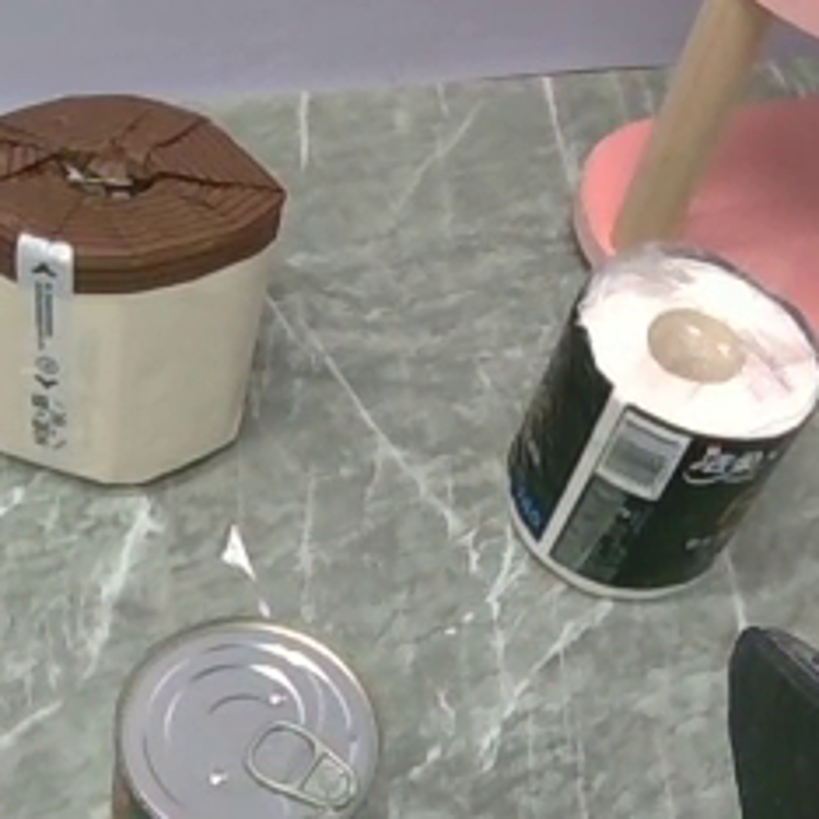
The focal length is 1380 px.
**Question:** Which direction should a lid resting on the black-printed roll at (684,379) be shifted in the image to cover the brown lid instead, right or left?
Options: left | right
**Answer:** left

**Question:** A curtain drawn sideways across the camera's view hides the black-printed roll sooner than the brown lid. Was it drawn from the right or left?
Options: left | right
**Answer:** right

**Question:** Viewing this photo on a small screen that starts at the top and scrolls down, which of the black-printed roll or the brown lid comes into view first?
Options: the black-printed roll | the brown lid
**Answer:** the brown lid

